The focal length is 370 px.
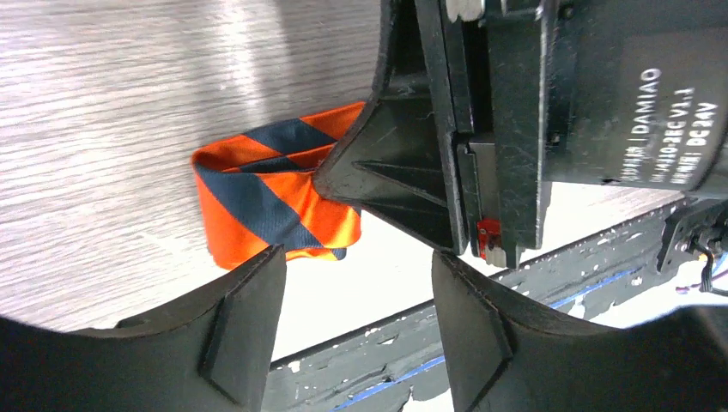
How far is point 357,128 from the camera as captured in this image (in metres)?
0.128

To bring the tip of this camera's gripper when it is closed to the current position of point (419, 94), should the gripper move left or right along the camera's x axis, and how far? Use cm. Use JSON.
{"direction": "right", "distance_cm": 1.8}

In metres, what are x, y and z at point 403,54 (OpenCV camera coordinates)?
(0.011, -0.041, 0.099)

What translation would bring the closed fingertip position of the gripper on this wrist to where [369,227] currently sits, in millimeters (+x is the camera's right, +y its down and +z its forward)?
(6, -7, 72)

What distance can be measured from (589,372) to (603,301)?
1.302 feet

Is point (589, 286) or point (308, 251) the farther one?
point (589, 286)

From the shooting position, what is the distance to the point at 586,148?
88 millimetres

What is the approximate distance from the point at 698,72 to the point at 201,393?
11.5 cm

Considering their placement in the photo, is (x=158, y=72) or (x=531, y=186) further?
(x=158, y=72)

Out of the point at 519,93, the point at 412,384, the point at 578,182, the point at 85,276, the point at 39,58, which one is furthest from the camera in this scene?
the point at 412,384

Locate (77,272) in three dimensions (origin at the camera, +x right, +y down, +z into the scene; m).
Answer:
(-0.129, 0.029, 0.166)

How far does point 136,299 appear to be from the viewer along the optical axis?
182 mm

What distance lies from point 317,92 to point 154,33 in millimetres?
69

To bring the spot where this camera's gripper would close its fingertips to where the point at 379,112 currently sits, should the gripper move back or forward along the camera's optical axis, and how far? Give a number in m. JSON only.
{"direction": "back", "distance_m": 0.030}

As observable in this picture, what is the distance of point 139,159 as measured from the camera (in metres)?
0.157

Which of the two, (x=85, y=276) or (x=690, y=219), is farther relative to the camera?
(x=690, y=219)

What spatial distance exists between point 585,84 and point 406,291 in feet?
0.644

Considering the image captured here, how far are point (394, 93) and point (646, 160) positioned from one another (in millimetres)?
65

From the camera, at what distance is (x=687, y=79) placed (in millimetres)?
72

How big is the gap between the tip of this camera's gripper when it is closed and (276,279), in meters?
0.035

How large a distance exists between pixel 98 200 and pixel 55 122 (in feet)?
0.112

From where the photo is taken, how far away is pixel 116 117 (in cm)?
14.7

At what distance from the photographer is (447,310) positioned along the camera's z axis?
0.395 feet

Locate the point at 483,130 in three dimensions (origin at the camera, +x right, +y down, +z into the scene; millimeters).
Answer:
(31, -20, 97)

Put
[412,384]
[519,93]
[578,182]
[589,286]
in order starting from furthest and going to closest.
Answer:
1. [589,286]
2. [412,384]
3. [578,182]
4. [519,93]

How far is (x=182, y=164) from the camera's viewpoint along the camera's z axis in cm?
16.5

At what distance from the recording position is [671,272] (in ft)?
1.349
